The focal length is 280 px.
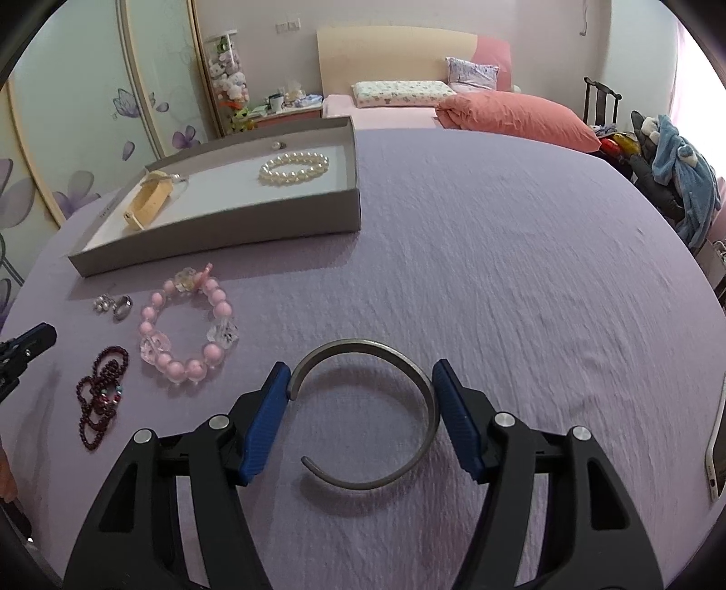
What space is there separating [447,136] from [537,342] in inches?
12.42

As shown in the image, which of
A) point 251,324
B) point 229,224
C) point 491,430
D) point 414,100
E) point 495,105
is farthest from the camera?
point 414,100

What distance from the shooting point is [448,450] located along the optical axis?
0.106m

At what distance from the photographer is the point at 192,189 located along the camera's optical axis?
28.2 centimetres

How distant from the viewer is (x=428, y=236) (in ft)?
0.642

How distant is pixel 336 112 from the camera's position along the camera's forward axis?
4.633 ft

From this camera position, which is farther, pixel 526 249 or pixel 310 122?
pixel 310 122

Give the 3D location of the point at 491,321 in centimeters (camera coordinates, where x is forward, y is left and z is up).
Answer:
(14.7, -7.3, -1.5)

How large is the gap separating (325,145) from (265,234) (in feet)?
0.629

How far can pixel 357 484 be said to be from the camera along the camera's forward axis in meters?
0.097

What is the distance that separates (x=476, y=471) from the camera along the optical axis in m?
0.061

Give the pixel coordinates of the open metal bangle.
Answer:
(411, 368)

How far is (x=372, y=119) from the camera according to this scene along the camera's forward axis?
1278mm

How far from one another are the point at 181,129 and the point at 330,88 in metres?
1.095

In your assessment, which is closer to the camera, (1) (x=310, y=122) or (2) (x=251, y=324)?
(2) (x=251, y=324)

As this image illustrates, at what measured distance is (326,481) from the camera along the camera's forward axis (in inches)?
3.86

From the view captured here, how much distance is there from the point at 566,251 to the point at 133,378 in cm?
33.2

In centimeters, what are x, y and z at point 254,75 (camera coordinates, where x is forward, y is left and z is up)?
(151.1, 81.9, 166.0)
